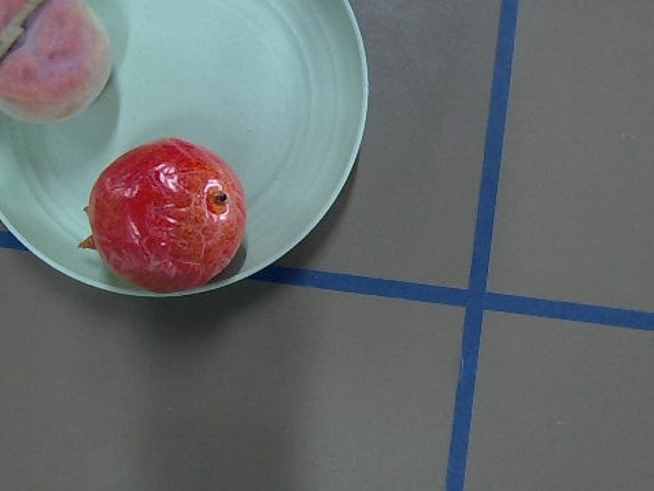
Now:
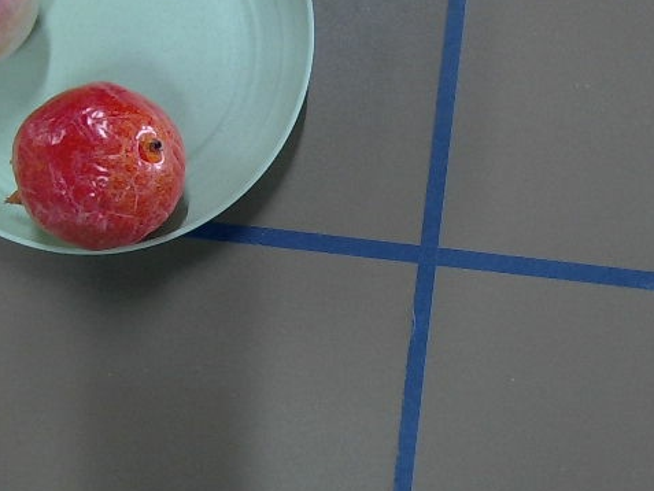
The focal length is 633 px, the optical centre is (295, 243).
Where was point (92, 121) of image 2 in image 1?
[164, 176]
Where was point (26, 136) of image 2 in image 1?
[103, 189]
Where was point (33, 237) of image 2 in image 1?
[104, 280]
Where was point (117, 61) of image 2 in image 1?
[181, 113]
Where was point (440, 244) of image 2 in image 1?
[488, 289]
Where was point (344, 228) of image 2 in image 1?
[394, 272]
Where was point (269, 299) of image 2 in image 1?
[322, 339]
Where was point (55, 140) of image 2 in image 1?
[130, 194]
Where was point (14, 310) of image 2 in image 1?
[82, 346]
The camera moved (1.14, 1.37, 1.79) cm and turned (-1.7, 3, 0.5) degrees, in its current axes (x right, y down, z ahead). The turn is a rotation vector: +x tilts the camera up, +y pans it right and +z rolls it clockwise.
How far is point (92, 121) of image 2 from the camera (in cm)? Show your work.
In image 1: (164, 176)
Lens distortion: small
Without the rotation = (164, 176) rotated by (1.7, -3, -0.5) degrees = (128, 157)
Disparity in x = 128 - 92 = 36 px
Pixels from centre = 128 - 295 = -167 px
Depth = (focal length * move right - pixels from centre * move ahead) / disparity = (633 * 1.14 - (-167) * 1.79) / 36 = (721.62 - (-298.93)) / 36 = 1020.55 / 36 = 28.3 cm
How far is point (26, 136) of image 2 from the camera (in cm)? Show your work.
In image 1: (103, 189)
Lens distortion: small
Without the rotation = (103, 189) rotated by (1.7, -3, -0.5) degrees = (65, 171)
Disparity in x = 65 - 26 = 39 px
Pixels from centre = 65 - 295 = -230 px
Depth = (focal length * move right - pixels from centre * move ahead) / disparity = (633 * 1.14 - (-230) * 1.79) / 39 = (721.62 - (-411.7)) / 39 = 1133.32 / 39 = 29.1 cm
